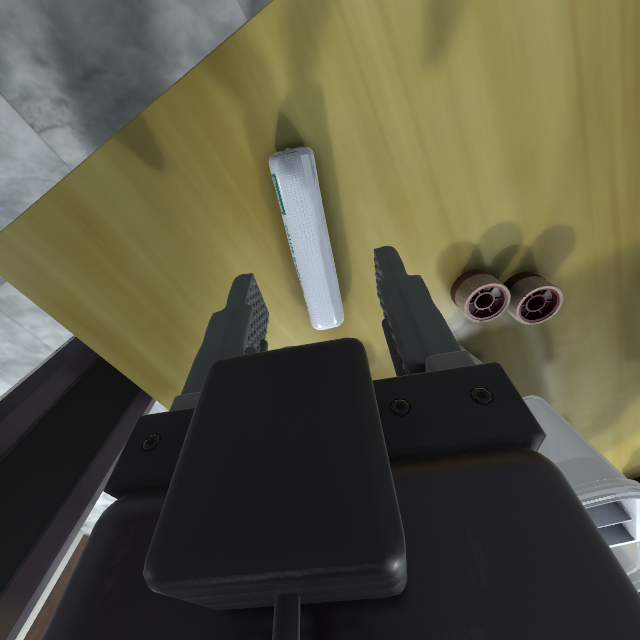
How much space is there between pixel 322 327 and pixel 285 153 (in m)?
0.12

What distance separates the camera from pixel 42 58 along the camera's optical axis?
0.70 meters

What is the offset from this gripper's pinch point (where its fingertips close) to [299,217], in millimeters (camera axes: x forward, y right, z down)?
(26, -11, -44)

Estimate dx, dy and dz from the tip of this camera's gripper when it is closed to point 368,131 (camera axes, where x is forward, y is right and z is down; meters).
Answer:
(0.023, 0.031, -0.095)

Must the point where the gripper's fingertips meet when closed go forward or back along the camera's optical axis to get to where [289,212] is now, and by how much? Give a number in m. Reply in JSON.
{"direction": "forward", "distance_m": 0.025}

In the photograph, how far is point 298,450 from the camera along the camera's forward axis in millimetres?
41

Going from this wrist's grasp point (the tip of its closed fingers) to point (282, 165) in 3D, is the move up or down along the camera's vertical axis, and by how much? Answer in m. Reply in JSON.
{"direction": "up", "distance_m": 0.068}

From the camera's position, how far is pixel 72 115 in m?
0.76

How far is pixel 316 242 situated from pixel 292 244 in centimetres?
1.6

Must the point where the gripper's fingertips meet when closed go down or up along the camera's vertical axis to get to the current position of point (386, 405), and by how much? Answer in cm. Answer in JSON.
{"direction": "down", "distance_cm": 3.9}

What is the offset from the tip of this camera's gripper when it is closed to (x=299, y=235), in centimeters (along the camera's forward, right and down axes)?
(3.2, -1.2, -3.4)

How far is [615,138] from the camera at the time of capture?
0.18 m

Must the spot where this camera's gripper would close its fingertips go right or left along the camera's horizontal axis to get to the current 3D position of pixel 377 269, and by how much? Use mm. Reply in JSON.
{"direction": "right", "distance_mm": 28}

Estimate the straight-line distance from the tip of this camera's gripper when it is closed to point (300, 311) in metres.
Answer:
0.09

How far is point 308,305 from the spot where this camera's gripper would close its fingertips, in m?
0.06

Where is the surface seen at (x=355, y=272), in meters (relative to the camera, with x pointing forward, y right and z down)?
(0.229, 0.027, -0.037)

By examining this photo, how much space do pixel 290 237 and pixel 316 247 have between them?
18 millimetres

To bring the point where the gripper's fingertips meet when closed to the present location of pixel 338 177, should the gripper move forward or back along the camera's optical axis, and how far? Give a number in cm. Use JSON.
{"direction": "forward", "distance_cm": 3.6}

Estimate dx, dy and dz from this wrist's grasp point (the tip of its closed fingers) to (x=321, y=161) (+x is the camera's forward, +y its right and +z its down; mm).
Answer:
(31, 2, -81)

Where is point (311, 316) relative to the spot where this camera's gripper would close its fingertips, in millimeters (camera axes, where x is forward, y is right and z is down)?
(66, -5, 17)
